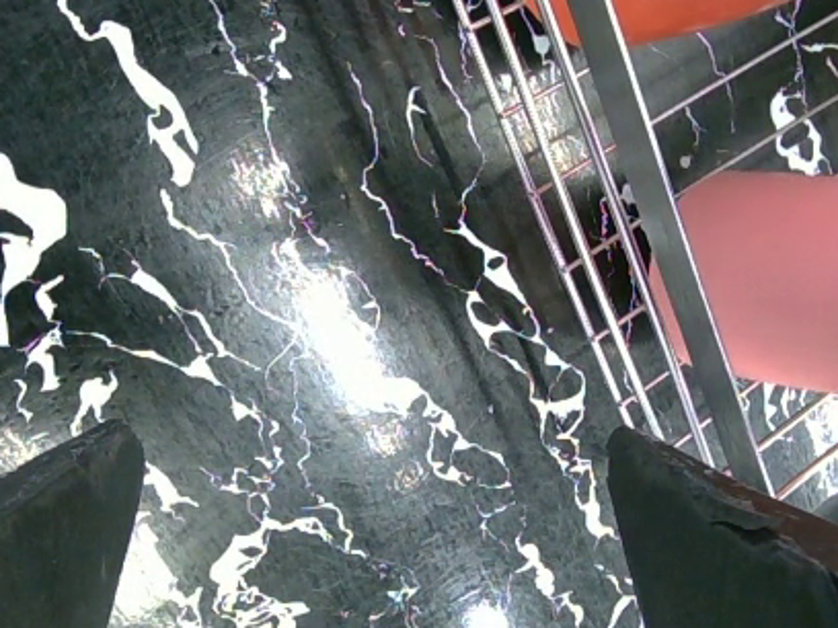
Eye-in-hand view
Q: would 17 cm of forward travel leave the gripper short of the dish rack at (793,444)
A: Nope.
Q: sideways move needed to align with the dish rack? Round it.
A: 20 cm to the right.
